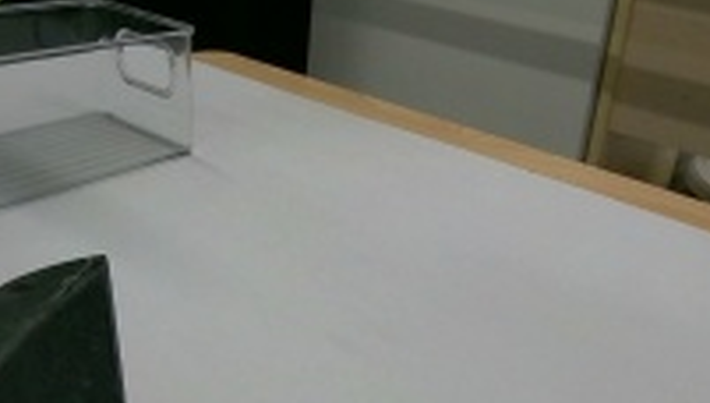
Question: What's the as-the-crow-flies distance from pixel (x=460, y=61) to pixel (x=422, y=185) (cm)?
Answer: 129.8 centimeters.

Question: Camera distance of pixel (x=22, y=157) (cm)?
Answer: 38.3 centimeters.

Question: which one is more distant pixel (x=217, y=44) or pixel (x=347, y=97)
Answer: Pixel (x=217, y=44).

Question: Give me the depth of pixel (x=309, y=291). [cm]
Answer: 32.6 centimeters.

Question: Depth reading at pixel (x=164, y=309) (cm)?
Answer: 30.7 centimeters.

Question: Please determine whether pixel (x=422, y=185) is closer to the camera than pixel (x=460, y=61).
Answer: Yes.

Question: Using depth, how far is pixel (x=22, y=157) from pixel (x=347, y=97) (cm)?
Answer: 32.0 centimeters.

